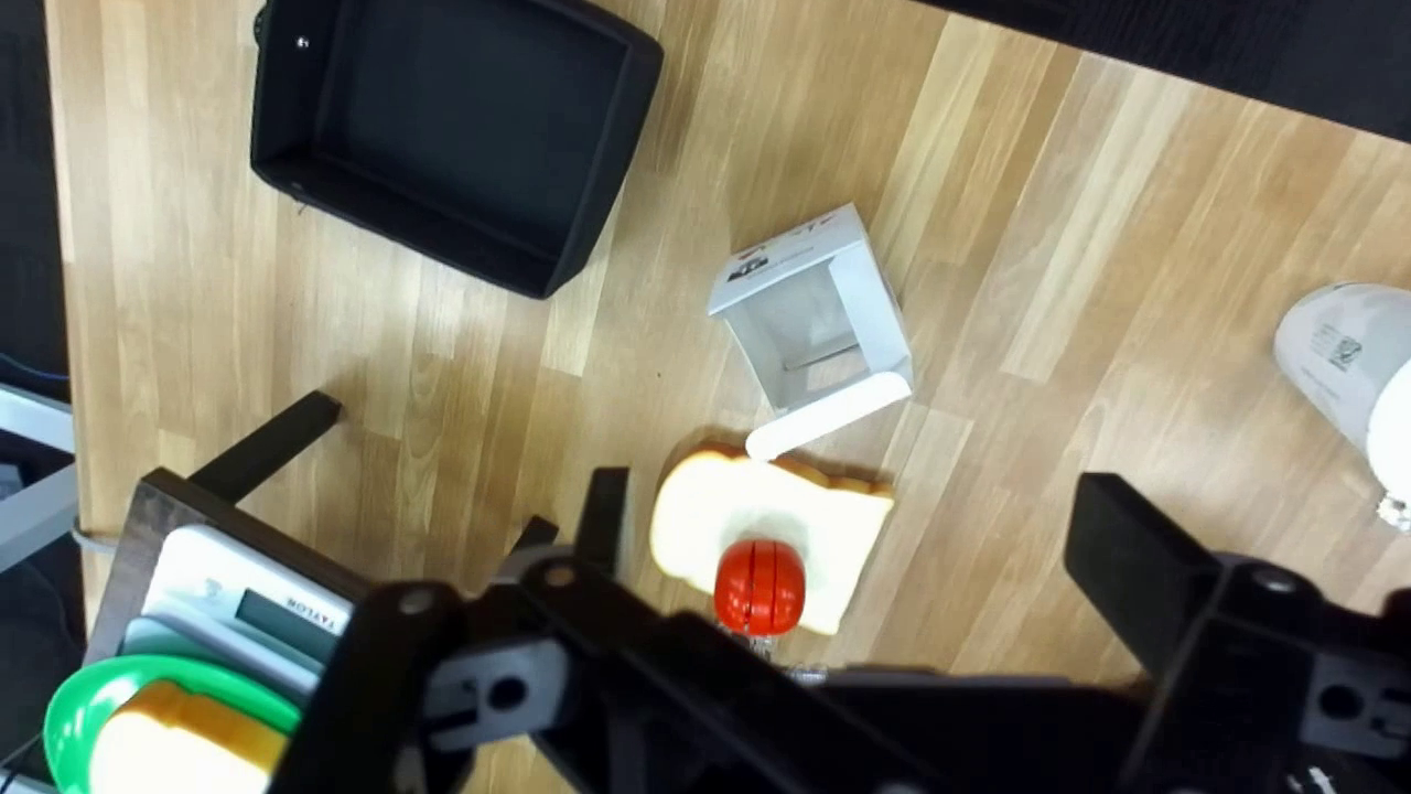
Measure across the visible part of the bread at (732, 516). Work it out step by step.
Real size ≈ 13.2 cm
Edge pixels: (659, 490), (863, 563)
Size in the image = √((863 − 659)² + (563 − 490)²) = 217 px
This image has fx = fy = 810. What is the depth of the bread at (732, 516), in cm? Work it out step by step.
Depth = focal length × real size / size in the image = 810 × 13.2 / 217 = 49.3 cm
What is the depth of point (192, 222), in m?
0.489
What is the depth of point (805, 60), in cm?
40.5
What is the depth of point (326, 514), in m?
0.566
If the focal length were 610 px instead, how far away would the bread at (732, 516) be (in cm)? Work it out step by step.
Depth = focal length × real size / size in the image = 610 × 13.2 / 217 = 37.1 cm
